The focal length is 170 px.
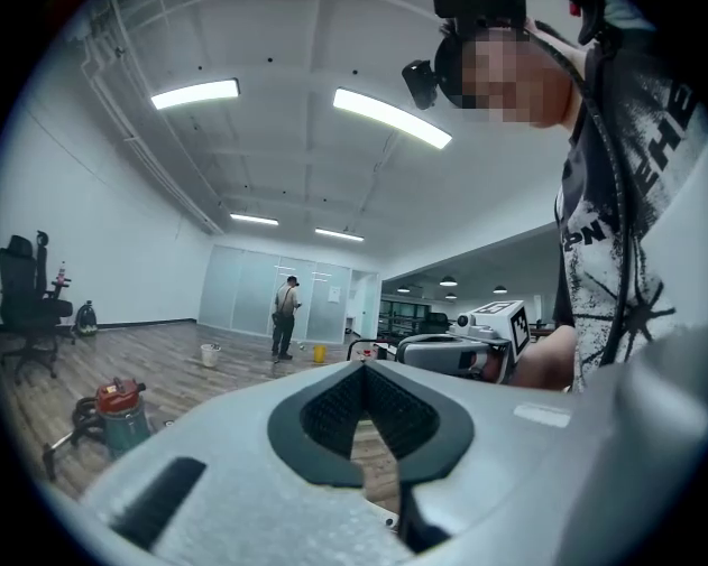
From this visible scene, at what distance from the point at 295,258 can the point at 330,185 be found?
7.659 feet

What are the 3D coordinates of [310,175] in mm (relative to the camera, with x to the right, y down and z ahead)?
(-981, -2387, 3326)

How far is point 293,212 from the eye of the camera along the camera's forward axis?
15.079ft

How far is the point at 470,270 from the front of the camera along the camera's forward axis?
433.6cm

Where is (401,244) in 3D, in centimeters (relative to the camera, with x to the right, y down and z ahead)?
(137.0, -111.4, 475.6)

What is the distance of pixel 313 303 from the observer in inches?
192.52

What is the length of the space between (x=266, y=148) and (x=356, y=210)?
2607 mm

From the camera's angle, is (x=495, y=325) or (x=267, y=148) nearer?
(x=495, y=325)

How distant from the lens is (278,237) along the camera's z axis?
15.899ft

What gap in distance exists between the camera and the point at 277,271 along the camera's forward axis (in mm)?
4714

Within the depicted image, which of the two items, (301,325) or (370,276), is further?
(370,276)

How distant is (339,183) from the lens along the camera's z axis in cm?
351.6

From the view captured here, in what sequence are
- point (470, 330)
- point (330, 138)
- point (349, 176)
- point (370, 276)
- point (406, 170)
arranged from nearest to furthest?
point (470, 330) → point (330, 138) → point (406, 170) → point (349, 176) → point (370, 276)

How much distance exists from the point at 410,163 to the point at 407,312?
174.04 inches

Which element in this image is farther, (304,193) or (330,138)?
(304,193)

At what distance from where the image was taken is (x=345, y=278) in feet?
17.237

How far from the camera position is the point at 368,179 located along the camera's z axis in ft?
10.857

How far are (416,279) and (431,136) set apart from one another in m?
4.620

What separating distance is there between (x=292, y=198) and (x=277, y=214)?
90.5 cm

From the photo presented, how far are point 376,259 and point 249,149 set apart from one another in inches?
179.19

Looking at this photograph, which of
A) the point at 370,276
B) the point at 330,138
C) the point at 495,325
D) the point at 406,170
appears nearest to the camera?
the point at 495,325

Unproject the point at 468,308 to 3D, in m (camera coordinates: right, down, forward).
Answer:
(3.637, 0.835, 4.748)

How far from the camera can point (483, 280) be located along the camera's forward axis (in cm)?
459.6
